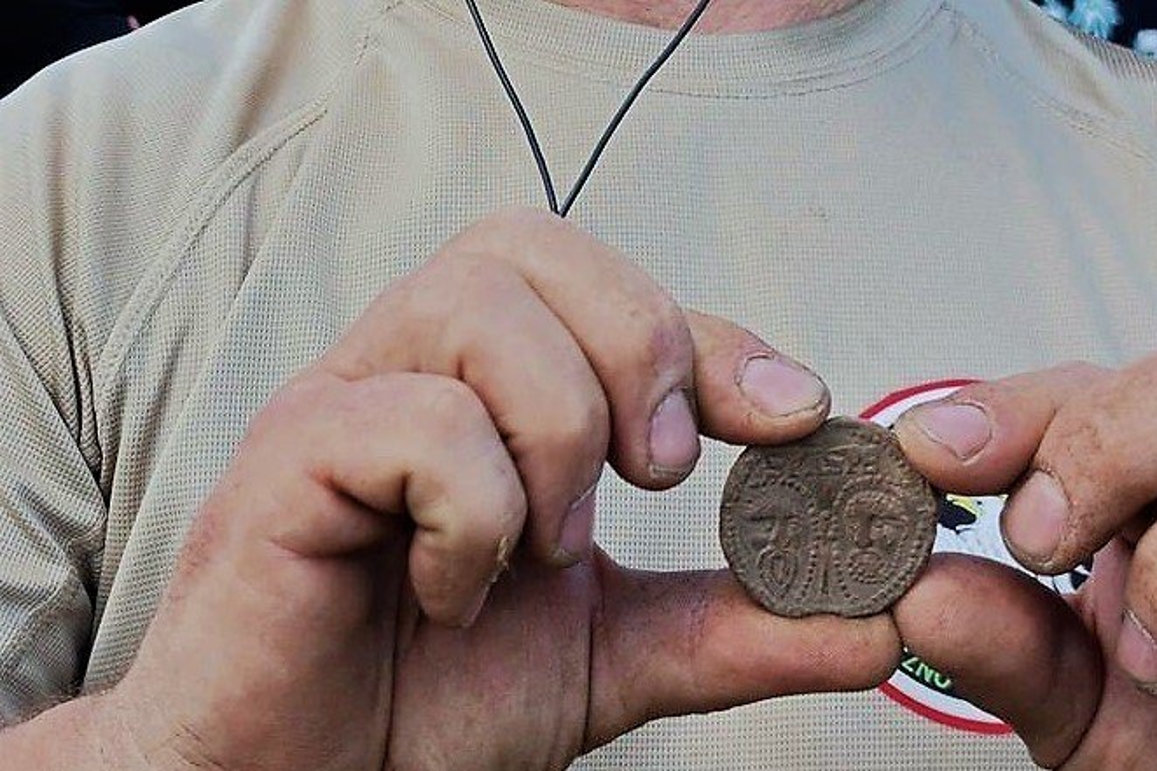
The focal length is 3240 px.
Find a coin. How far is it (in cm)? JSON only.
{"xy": [827, 521], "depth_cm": 56.9}
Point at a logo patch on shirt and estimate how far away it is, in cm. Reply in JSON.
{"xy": [953, 537], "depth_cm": 67.8}
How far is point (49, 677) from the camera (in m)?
0.656
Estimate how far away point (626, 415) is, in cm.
54.2
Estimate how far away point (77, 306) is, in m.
0.665
